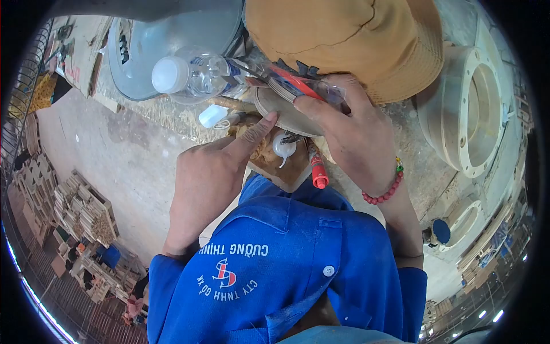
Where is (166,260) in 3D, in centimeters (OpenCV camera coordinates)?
(-16.3, 13.7, 21.8)

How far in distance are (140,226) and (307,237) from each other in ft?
8.855

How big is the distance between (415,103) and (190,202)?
0.457m

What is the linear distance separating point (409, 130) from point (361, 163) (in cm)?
29.8

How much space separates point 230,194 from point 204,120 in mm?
182

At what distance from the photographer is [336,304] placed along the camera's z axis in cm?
12.6

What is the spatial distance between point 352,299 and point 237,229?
0.472ft

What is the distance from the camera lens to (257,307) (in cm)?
13.4

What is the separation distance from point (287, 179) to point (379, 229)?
179mm

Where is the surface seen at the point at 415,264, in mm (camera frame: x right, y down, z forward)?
(263, 163, 203)

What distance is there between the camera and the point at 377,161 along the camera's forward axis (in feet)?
0.467

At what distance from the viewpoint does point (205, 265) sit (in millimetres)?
164

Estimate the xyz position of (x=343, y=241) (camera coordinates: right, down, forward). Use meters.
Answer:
(0.080, 0.073, 0.169)

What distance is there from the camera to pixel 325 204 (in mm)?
303

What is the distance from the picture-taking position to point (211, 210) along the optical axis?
179mm

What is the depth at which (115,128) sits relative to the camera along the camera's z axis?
119.9 centimetres

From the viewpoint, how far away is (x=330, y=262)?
0.159m

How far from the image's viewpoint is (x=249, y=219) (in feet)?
0.612
